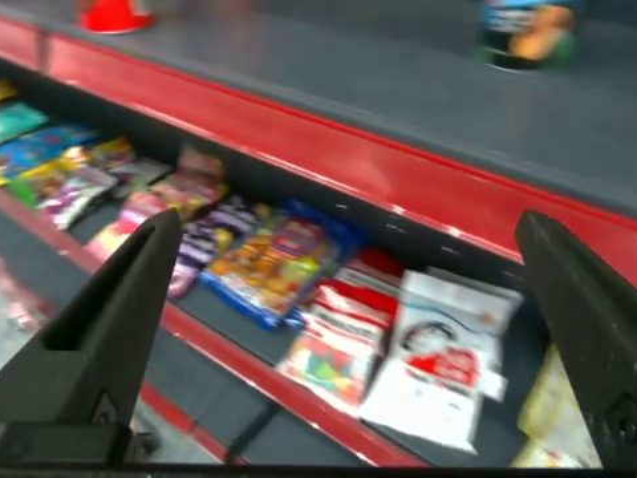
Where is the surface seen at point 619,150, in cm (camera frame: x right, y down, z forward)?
(17.0, -5.0, 24.8)

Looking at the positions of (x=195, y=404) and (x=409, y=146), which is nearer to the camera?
(x=409, y=146)

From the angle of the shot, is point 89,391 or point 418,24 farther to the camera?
point 418,24

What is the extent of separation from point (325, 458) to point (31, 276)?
0.98 meters

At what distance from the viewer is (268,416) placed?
3.136ft

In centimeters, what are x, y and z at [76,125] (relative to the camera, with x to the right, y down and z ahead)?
(-60.2, -28.2, 107.2)

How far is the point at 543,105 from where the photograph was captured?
11.41 inches

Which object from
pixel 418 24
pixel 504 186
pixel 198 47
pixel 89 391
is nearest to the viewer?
pixel 89 391

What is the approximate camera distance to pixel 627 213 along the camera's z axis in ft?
0.68

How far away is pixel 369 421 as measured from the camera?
0.55m

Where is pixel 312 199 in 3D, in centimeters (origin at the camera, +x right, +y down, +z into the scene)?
(-1.1, -7.1, 79.6)

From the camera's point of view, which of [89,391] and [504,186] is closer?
[89,391]

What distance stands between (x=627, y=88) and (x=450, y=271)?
430 mm

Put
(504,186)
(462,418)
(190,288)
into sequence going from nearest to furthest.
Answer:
(504,186) < (462,418) < (190,288)

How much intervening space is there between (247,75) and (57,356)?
0.27m

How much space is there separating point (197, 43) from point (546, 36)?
10.59 inches

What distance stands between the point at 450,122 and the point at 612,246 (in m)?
0.11

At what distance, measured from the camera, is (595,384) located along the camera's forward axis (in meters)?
0.09

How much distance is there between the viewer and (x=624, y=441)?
8.1 cm

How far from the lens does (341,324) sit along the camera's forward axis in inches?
23.90

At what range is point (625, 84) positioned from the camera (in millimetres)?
319

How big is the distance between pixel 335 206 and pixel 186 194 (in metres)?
0.30

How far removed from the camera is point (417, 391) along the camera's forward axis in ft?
1.83
